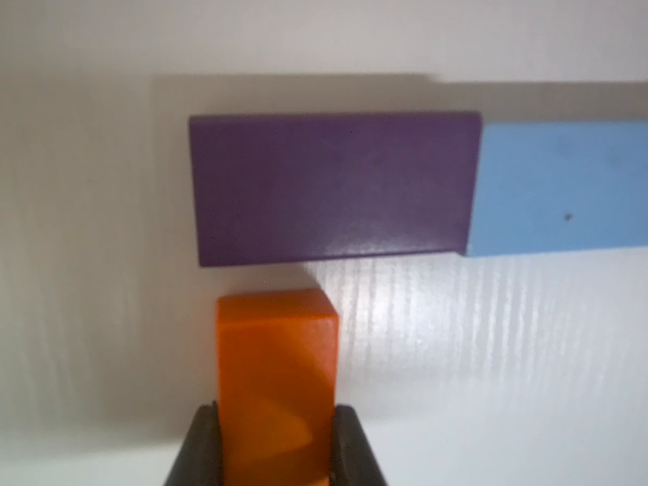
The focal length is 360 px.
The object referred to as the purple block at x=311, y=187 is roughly 5.8 centimetres long.
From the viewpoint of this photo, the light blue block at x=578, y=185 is 7.8 centimetres away.
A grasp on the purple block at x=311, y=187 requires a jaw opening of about 2.8 centimetres.
